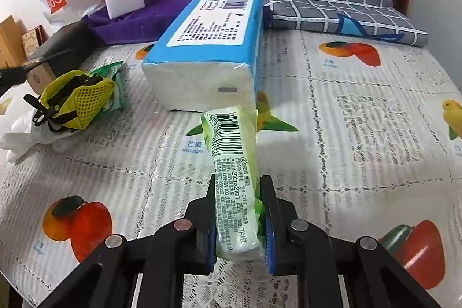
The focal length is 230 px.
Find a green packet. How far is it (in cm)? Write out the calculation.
Position in the image: (229, 130)
Edge pixels: (215, 185), (259, 181)
Span in the image = sqrt((259 - 215)**2 + (185 - 181)**2) = 44 px
Actual span ~ 1.9 cm
Distance from the camera = focal length * actual span / span in the image = 230 * 1.9 / 44 = 9.9 cm
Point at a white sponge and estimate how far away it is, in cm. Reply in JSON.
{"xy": [119, 4], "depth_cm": 36.9}
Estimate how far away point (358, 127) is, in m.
0.17
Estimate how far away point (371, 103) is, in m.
0.19
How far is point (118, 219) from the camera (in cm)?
13.5
